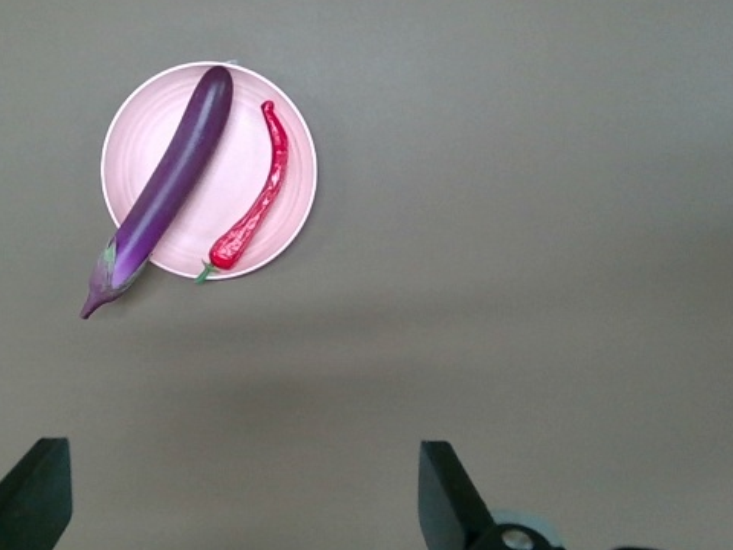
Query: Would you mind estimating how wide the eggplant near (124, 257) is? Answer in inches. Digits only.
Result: 1.4
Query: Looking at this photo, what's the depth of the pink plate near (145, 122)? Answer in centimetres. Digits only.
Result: 54.9
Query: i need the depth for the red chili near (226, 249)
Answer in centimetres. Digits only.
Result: 54.4
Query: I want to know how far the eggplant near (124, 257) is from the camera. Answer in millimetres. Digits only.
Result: 515
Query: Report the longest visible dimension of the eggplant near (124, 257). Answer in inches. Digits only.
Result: 9.4
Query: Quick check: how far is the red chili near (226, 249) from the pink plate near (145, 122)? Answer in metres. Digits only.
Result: 0.140
